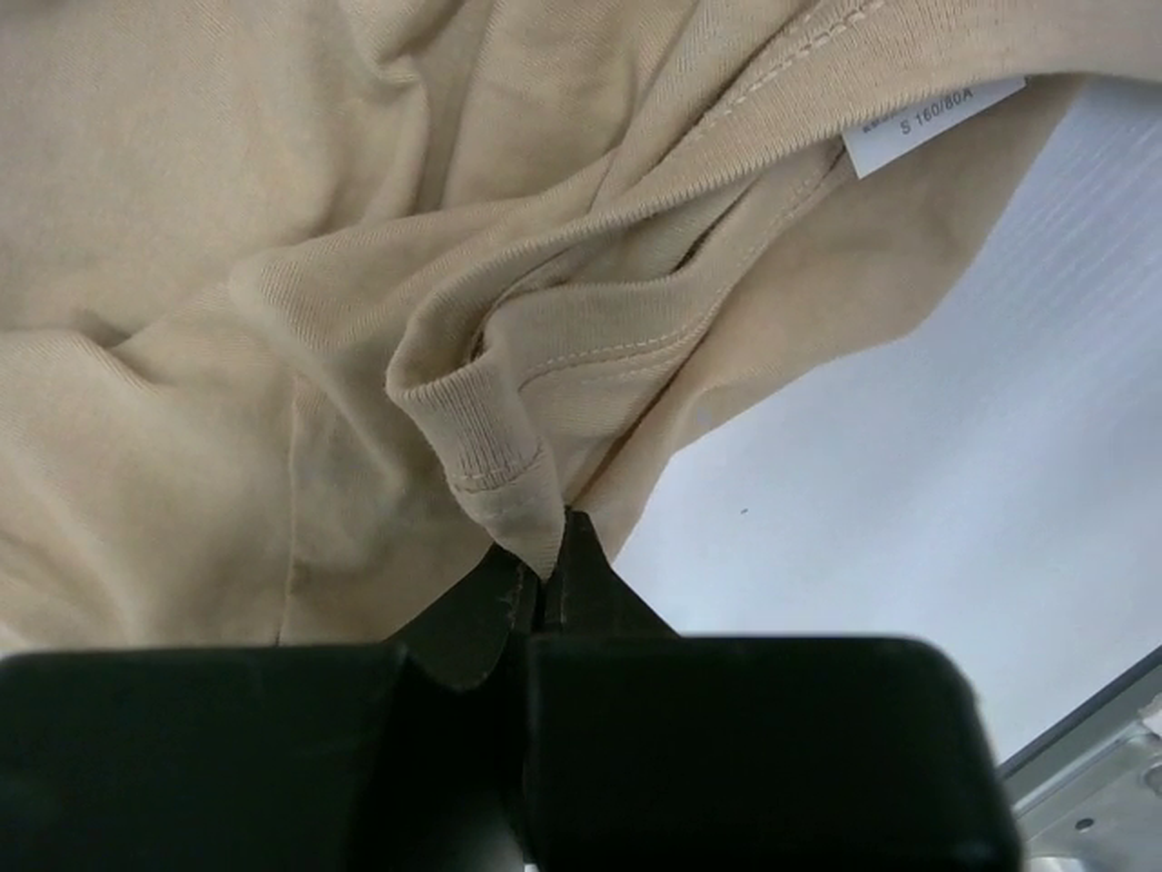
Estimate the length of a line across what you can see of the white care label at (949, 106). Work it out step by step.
True size ≈ 3.1 cm
Edges: (850, 156), (1003, 79)
Size in pixels = √((1003 − 850)² + (156 − 79)²) = 171 px
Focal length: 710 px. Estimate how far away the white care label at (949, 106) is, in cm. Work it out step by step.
Depth = focal length × true size / size in pixels = 710 × 3.1 / 171 = 12.9 cm
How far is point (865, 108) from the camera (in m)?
0.125
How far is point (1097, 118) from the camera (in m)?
0.153
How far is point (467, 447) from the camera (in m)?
0.123
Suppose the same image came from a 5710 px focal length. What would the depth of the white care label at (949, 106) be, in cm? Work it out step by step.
Depth = focal length × true size / size in pixels = 5710 × 3.1 / 171 = 103.5 cm
